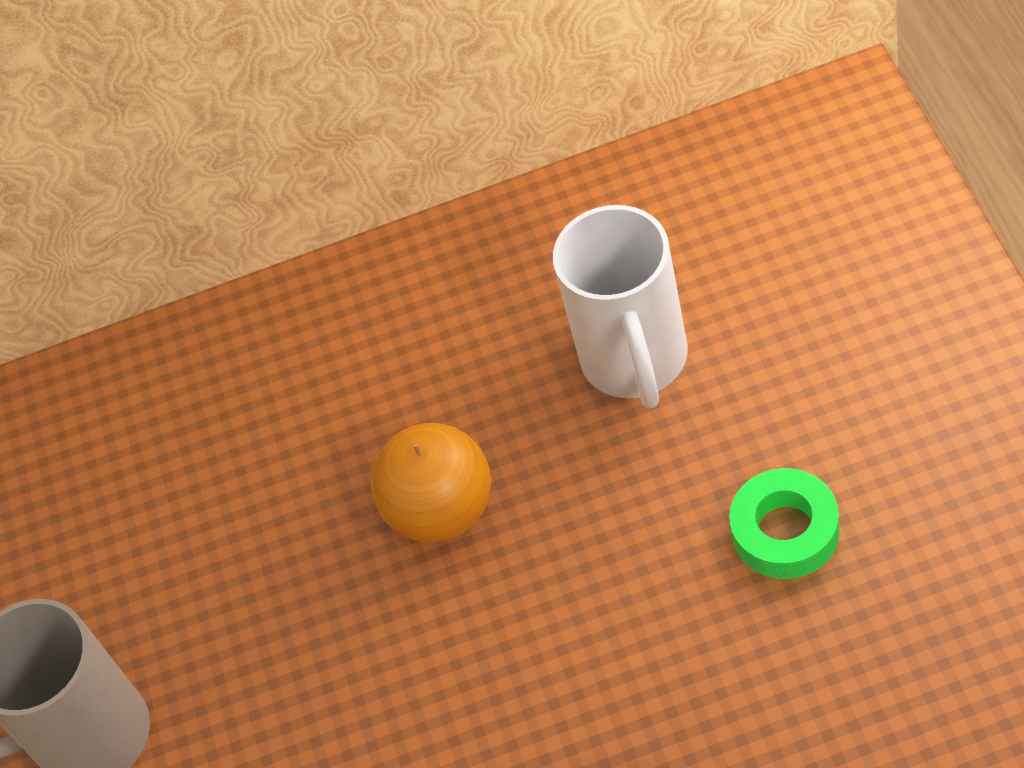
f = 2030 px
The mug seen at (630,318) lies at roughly one thousand one hundred forty-four millimetres from the camera.
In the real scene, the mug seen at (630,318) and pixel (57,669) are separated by three hundred eighty-two millimetres, point to point.
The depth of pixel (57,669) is one thousand one hundred fifty-seven millimetres.
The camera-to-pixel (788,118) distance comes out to one thousand three hundred eighteen millimetres.
